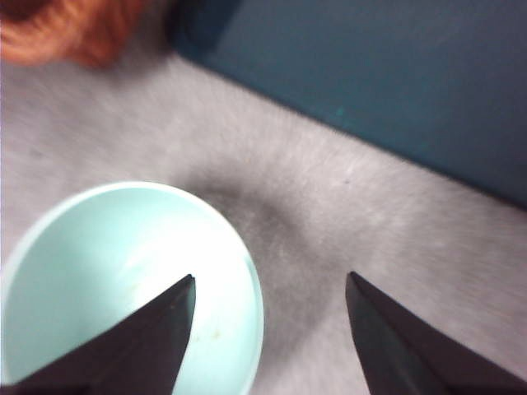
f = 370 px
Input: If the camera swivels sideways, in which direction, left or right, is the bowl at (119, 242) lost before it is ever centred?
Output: right
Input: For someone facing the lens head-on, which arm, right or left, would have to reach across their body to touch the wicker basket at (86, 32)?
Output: left
